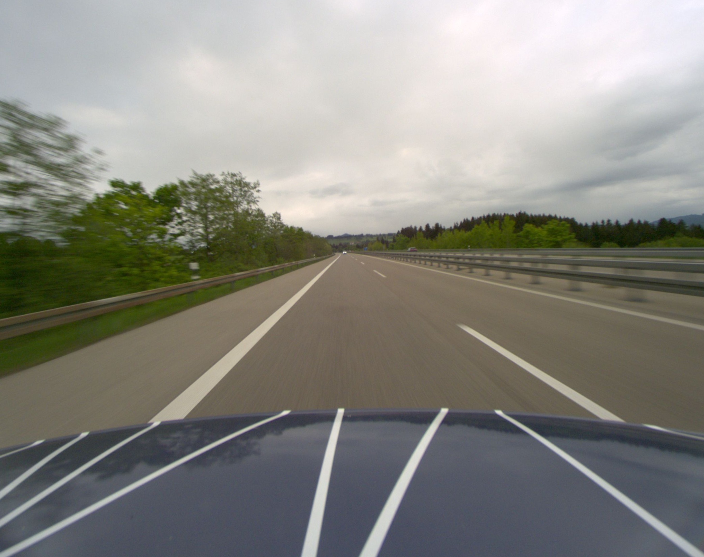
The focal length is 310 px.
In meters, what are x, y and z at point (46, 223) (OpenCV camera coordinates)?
(-9.95, -1.79, 9.51)

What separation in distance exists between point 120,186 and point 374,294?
21548mm

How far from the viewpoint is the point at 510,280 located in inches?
549

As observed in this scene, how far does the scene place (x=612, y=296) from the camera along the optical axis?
929 centimetres

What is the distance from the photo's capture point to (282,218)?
2055 inches

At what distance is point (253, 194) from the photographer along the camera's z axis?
34.6 metres

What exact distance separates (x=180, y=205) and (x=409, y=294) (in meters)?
24.3

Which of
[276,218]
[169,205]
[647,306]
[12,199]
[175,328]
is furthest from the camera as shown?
[276,218]

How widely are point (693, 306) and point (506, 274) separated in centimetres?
884

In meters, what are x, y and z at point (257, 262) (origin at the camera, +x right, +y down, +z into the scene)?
(-11.71, -2.03, 37.49)

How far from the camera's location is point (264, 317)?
8142 mm

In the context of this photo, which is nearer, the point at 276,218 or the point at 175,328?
the point at 175,328

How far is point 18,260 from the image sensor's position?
35.3ft

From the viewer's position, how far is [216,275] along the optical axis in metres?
23.0

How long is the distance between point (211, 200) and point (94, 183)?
16031mm

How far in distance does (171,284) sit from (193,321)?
13236mm

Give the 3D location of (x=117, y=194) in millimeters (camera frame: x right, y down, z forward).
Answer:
(-16817, -5974, 20974)

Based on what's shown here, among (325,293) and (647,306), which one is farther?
(325,293)

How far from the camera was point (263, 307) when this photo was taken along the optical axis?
9.66m

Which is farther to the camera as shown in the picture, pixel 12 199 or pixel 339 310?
pixel 12 199

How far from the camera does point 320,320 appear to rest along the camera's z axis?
7507mm

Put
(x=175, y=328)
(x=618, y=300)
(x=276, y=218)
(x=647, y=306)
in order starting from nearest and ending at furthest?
(x=175, y=328)
(x=647, y=306)
(x=618, y=300)
(x=276, y=218)

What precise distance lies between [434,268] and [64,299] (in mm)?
21350
